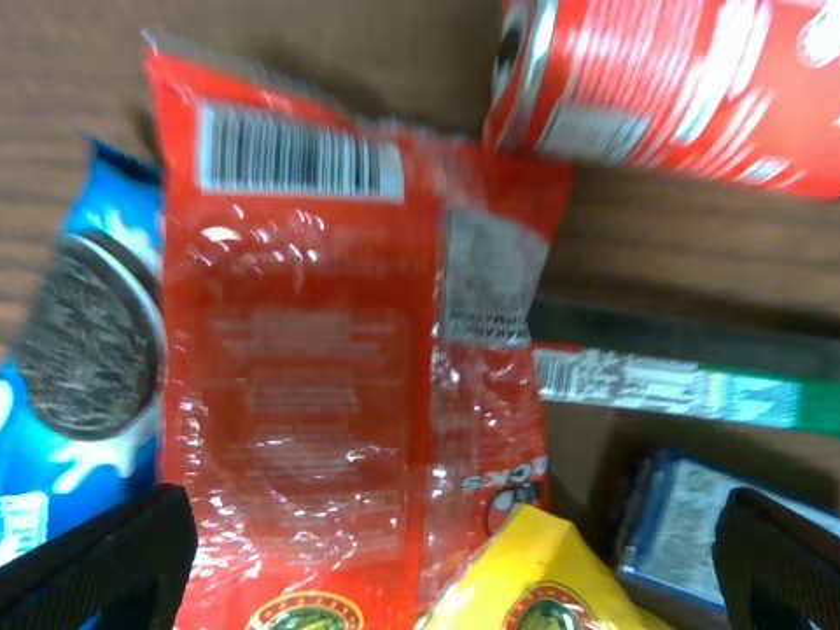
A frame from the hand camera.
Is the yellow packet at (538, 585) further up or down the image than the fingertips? In the image, the yellow packet at (538, 585) appears further down.
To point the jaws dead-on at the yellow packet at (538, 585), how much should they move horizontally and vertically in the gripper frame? I'd say 2.5 cm right and 6.1 cm down.
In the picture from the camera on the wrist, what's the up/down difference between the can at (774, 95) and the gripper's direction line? 6.1 cm up relative to the gripper axis.
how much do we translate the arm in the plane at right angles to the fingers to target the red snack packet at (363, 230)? 1.9 cm left and 3.4 cm up.
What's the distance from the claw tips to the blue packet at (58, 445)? 9.7 cm away.
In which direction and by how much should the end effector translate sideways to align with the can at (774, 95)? 7.5 cm right or so.
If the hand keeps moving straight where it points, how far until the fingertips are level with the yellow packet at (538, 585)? The yellow packet at (538, 585): 3.5 cm.
